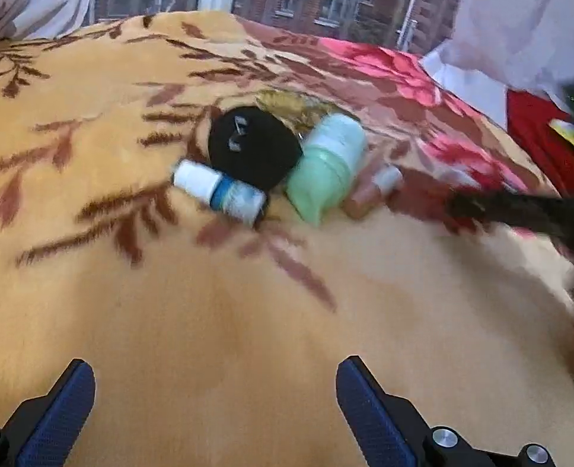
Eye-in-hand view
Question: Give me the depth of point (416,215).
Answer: Approximately 11.9 inches

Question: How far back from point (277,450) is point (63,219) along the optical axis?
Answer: Approximately 2.8 inches

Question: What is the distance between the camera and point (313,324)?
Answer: Approximately 6.4 inches

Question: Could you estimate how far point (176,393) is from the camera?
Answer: Approximately 4.7 inches

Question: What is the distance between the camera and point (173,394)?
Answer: Approximately 4.7 inches

